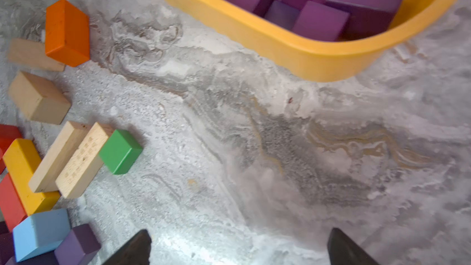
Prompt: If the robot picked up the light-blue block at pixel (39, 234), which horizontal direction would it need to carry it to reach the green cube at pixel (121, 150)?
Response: right

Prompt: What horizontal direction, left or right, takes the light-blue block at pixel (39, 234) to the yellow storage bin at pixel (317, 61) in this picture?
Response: right

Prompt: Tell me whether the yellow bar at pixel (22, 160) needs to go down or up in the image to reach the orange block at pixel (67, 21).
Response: up

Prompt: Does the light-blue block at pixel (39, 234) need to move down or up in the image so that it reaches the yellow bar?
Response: up

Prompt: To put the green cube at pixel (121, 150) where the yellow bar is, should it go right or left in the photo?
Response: left

